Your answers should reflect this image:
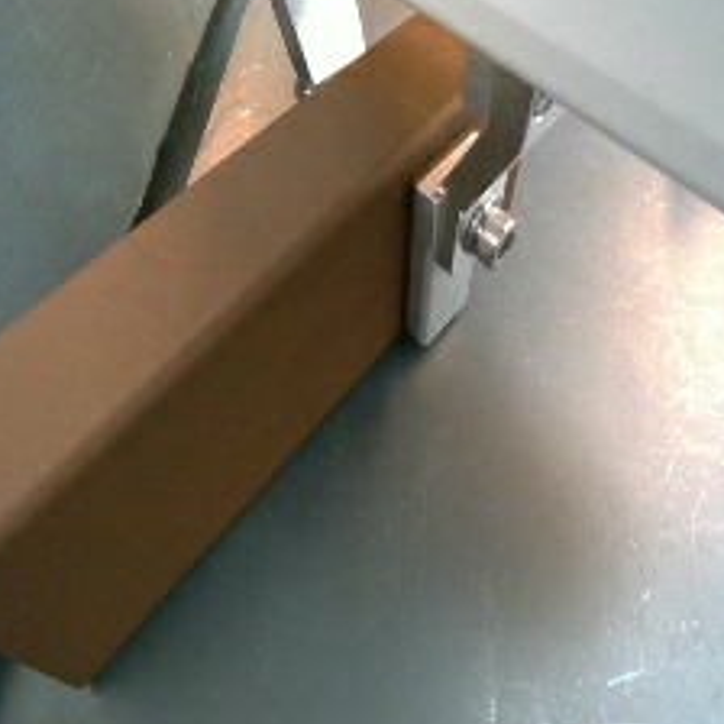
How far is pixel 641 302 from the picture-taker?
5.96 inches

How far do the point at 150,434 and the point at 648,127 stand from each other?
0.087m

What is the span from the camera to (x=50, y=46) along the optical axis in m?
0.143

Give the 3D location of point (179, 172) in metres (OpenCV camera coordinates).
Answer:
(-0.062, -0.049, 0.172)

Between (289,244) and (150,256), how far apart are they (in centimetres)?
2.8

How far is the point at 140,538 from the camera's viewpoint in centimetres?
10.3

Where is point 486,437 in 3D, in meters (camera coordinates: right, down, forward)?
(0.033, 0.015, 0.132)

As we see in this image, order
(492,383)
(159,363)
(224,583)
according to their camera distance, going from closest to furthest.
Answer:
(159,363) < (224,583) < (492,383)

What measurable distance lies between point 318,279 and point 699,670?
10.5 centimetres

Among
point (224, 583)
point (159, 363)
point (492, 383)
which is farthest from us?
point (492, 383)

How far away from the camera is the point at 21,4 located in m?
0.140

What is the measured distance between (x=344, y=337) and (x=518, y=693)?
7.2 centimetres

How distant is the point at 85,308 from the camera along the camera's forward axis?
9.6 cm

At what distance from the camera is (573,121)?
7.35 inches

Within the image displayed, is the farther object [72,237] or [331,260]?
[72,237]

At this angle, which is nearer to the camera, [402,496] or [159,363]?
[159,363]

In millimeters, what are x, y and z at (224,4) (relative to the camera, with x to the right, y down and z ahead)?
(-57, -111, 208)

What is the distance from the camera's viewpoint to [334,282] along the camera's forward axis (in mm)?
114

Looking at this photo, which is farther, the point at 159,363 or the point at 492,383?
the point at 492,383

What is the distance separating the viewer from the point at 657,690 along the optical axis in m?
0.107

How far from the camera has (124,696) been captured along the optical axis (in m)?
0.106

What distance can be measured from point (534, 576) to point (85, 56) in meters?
0.166

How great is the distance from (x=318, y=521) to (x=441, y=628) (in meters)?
0.034
